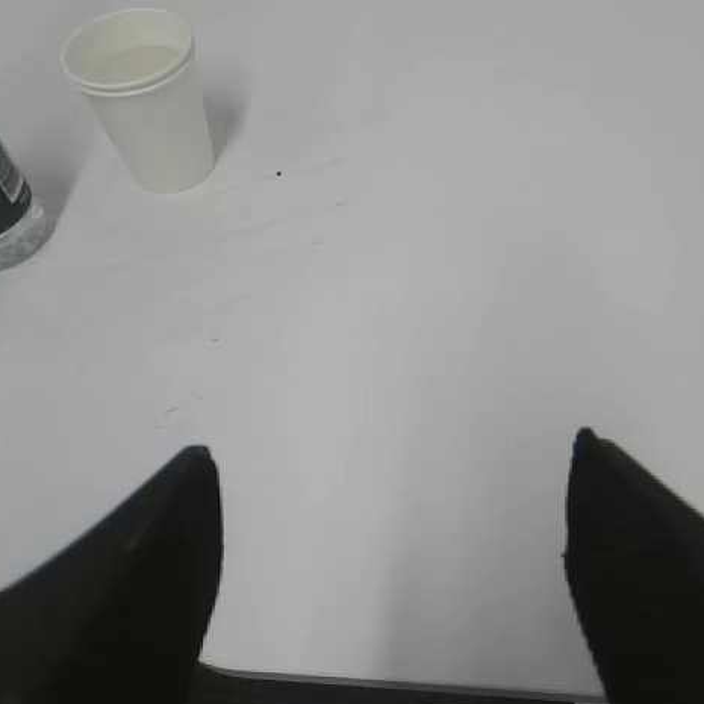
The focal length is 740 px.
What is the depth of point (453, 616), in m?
0.32
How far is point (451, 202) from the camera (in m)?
0.46
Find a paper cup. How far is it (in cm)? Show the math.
Position in the image: (129, 59)
Edges: (105, 127), (194, 70)
Size in pixels = sqrt((194 - 105)^2 + (127 - 70)^2) = 106 px
Actual size: about 6.0 cm
Depth = focal length * actual size / size in pixels = 740 * 6.0 / 106 = 41.9 cm
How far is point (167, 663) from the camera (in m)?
0.10
